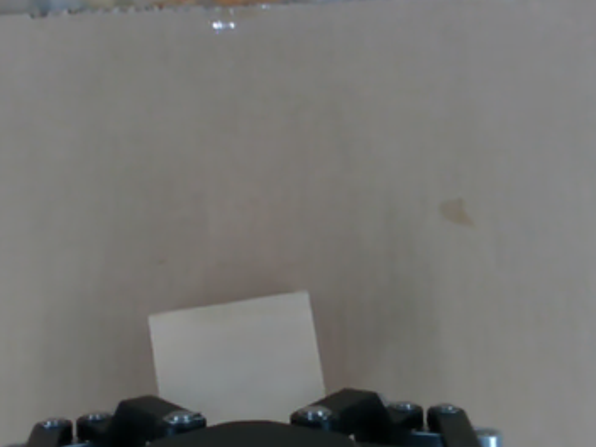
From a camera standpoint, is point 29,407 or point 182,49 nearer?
point 29,407

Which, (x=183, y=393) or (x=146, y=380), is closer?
(x=183, y=393)

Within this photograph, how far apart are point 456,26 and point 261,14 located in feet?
0.30

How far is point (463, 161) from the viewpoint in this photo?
0.36 m

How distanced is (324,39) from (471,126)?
0.08 meters

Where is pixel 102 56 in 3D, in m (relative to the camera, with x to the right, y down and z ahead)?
(-0.092, -0.079, 0.356)

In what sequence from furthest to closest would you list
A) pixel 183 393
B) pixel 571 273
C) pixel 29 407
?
pixel 571 273 > pixel 29 407 > pixel 183 393

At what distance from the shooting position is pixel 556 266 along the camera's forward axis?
1.169ft

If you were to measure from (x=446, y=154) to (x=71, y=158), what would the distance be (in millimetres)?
174

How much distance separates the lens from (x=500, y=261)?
1.165 ft

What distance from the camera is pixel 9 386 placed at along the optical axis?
0.33 meters

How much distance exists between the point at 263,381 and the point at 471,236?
0.13 meters

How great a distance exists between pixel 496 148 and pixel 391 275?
0.08 meters

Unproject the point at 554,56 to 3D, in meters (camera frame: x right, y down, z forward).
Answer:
(0.121, -0.079, 0.369)

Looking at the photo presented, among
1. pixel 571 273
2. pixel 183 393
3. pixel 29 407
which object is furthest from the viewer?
pixel 571 273

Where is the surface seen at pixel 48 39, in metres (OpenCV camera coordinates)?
(-0.118, -0.087, 0.355)

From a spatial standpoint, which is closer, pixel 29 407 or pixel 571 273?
pixel 29 407

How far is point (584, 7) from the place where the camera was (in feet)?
1.23

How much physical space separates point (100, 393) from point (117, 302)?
41mm

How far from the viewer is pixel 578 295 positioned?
13.99 inches

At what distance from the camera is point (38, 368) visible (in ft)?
1.10

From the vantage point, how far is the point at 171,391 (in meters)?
0.28

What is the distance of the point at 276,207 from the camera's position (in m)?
0.35
